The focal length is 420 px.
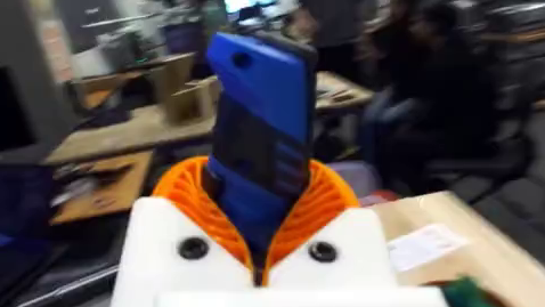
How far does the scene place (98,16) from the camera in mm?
4826

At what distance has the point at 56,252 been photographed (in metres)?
0.947

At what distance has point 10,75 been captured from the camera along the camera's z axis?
1518 millimetres

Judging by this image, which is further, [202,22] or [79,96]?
[202,22]

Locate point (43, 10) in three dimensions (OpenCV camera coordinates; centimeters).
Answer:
(-153.5, -95.8, 267.3)

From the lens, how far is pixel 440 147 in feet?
7.415

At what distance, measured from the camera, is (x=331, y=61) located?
2922mm

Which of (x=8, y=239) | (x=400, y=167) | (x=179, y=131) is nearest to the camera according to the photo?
(x=8, y=239)

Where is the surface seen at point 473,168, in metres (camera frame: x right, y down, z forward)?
(0.983, 0.070, 2.111)

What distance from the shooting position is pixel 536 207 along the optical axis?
2.487 metres

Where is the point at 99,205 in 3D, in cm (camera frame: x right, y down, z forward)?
(-57.1, 17.3, 135.8)

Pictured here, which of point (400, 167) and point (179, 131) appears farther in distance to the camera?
point (400, 167)

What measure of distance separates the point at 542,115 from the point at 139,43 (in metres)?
3.752

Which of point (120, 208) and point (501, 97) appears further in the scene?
point (501, 97)

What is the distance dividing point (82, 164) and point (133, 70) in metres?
2.108

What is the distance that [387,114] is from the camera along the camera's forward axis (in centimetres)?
246.6

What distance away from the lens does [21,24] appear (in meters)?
2.447

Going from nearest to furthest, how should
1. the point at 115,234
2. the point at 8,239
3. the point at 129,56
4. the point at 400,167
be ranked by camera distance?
the point at 8,239, the point at 115,234, the point at 400,167, the point at 129,56

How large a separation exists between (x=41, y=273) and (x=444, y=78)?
1.959m

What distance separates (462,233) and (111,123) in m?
2.026

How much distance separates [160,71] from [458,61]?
4.946 ft

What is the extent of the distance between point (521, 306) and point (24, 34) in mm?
2803

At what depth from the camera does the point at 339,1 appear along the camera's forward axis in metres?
2.803
